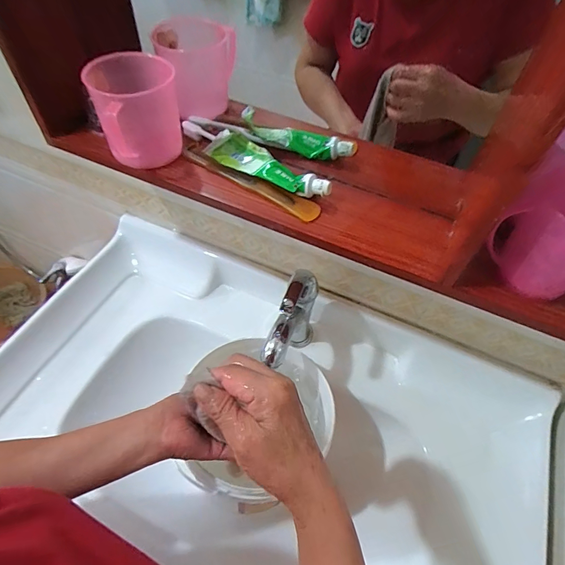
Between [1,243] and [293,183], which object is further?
[1,243]

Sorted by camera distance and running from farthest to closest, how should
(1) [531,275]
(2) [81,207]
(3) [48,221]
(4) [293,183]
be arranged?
1. (3) [48,221]
2. (2) [81,207]
3. (4) [293,183]
4. (1) [531,275]

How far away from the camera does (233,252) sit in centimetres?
68.7

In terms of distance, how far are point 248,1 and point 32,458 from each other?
1.64m

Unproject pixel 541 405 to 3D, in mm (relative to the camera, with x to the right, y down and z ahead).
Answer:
(390, 185, 573)

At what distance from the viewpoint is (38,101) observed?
472 mm

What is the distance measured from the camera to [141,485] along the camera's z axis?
60.9 centimetres

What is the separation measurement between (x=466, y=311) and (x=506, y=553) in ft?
1.08

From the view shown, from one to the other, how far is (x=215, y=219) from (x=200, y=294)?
16.1 centimetres

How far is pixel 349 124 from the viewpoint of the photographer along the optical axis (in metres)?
0.81

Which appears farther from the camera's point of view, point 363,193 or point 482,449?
point 482,449

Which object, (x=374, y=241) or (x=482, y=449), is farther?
(x=482, y=449)

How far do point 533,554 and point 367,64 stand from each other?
873 millimetres

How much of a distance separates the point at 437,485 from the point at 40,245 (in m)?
1.17

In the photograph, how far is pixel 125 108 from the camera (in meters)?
0.38

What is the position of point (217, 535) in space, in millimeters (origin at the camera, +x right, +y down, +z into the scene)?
(-98, 380, 571)

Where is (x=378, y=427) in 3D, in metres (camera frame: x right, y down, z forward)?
(0.159, 0.241, 0.630)

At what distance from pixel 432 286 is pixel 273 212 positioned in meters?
0.18

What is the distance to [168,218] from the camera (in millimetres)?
703

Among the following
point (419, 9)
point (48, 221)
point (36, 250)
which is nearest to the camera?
point (419, 9)

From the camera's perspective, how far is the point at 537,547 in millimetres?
504

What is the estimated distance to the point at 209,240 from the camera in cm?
69.7

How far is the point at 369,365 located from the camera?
2.124 feet
